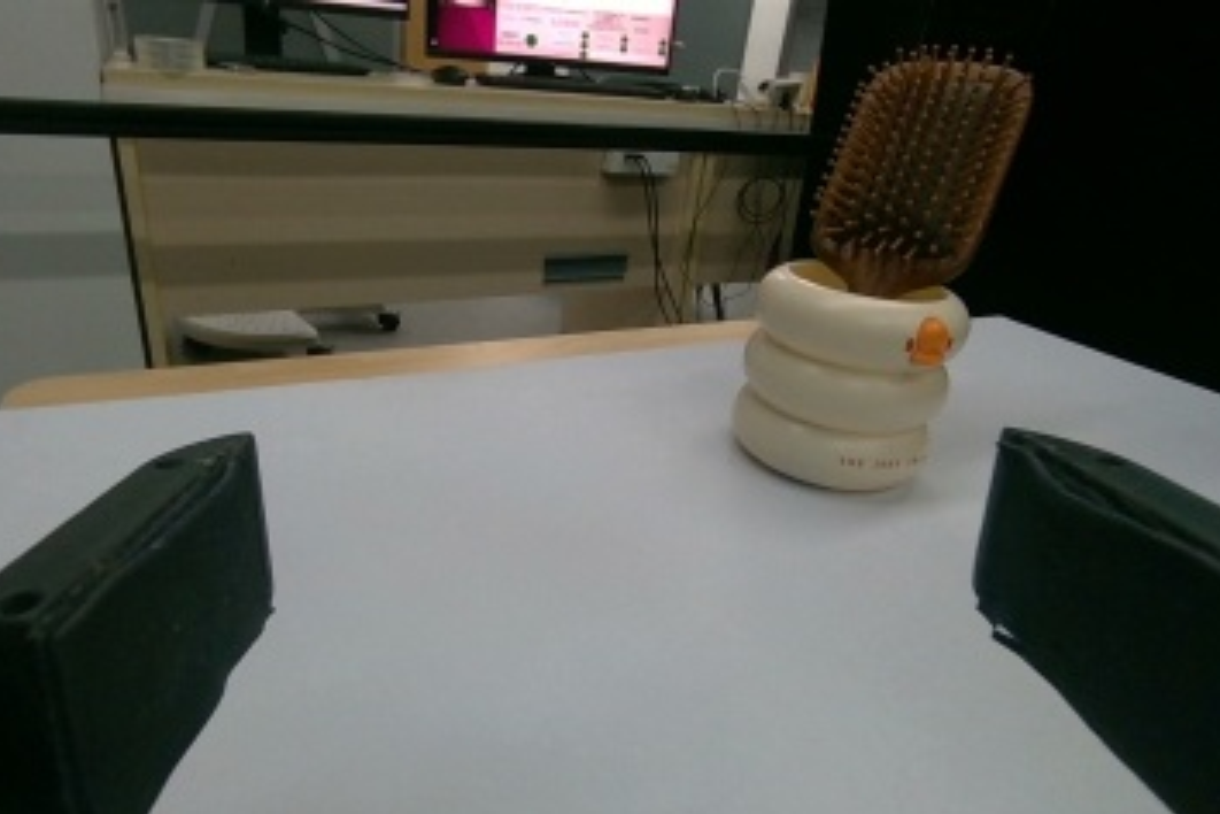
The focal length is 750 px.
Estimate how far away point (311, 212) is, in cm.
140.1
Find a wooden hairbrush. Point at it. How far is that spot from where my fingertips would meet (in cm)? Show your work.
Where the fingertips would meet: pixel (605, 464), depth ≈ 11.4 cm
Wooden hairbrush: pixel (939, 108), depth ≈ 37.3 cm
Ahead = object depth - fingertip depth = 37.3 - 11.4 = 25.9 cm
Right of the fingertips ≈ 19.0 cm
Down from the fingertips ≈ -16.1 cm
Distance = √(ahead² + right² + down²) = √(25.9² + 19.0² + (-16.1)²) = 35.9 cm
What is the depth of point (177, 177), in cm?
127.7
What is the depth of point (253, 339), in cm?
189.7
